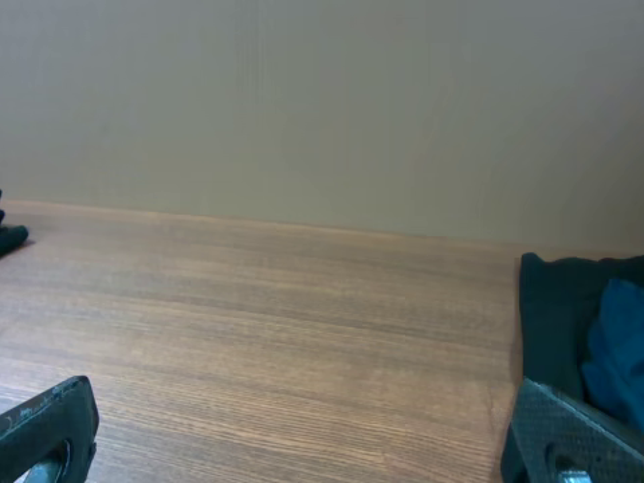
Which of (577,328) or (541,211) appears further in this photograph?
(541,211)

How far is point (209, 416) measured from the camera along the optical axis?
321 mm

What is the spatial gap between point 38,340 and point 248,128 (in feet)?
1.17

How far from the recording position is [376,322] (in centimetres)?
43.0

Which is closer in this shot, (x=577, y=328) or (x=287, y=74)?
(x=577, y=328)

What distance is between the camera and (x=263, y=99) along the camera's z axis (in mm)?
576

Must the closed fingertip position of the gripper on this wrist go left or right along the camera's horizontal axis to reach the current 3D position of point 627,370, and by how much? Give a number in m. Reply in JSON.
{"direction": "right", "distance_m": 0.240}

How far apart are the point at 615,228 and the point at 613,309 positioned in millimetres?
202

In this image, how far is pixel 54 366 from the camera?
1.189ft

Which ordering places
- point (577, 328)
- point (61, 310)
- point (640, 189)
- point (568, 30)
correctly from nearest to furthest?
point (577, 328) → point (61, 310) → point (568, 30) → point (640, 189)

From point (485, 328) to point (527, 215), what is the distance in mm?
226

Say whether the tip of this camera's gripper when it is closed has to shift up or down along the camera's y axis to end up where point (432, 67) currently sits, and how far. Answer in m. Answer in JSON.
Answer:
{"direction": "up", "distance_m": 0.243}

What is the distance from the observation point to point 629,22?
0.47 meters

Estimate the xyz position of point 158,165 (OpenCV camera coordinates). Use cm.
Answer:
(-24.4, -11.3, 64.6)

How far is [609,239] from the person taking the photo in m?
0.57

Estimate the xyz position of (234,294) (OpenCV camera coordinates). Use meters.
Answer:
(-0.096, 0.057, 0.472)

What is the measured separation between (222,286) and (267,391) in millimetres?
171

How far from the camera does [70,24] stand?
57.6 cm

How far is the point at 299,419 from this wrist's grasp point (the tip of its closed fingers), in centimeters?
24.6

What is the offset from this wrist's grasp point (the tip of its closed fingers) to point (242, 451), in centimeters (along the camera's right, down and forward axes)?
(-5.3, 10.8, 20.0)

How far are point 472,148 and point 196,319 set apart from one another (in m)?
0.39

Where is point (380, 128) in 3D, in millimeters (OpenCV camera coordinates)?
(75, -147, 565)

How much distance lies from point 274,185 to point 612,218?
0.45 meters

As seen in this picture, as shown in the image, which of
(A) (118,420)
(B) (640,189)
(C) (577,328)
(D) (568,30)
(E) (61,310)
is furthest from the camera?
(B) (640,189)

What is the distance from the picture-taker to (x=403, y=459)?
0.29 m

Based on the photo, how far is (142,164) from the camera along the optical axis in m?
0.65

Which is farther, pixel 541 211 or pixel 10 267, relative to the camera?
pixel 541 211
